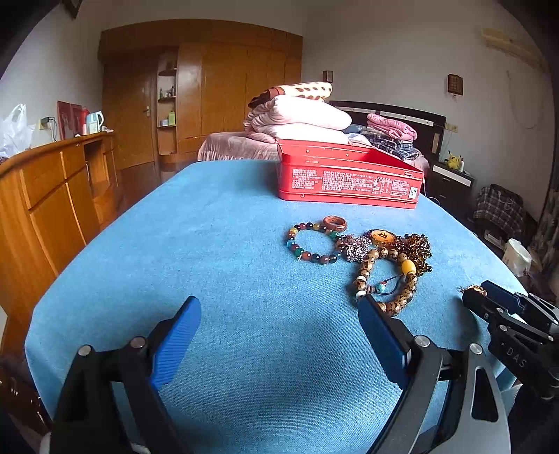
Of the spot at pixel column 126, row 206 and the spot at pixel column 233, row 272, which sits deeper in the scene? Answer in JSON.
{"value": "spot at pixel column 126, row 206"}
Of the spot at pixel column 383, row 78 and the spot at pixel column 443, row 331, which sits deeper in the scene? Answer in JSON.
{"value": "spot at pixel column 383, row 78"}
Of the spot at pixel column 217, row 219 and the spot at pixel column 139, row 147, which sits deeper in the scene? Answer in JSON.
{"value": "spot at pixel column 139, row 147"}
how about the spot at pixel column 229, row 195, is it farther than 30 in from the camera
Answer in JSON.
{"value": false}
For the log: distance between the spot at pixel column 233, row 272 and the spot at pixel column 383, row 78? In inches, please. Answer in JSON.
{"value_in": 128.8}
